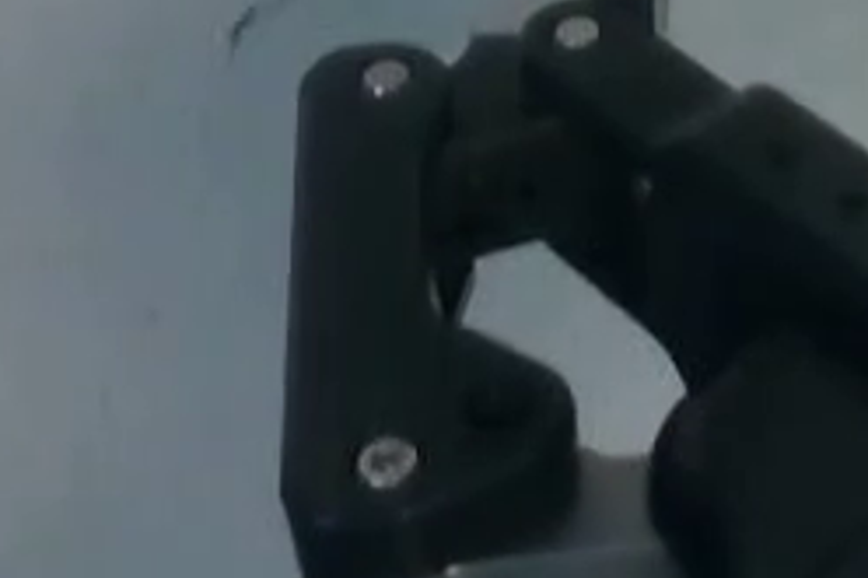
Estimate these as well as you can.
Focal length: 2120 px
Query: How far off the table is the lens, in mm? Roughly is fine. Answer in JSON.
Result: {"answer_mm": 283}
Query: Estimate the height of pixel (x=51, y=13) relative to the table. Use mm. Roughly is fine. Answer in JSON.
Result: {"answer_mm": 0}
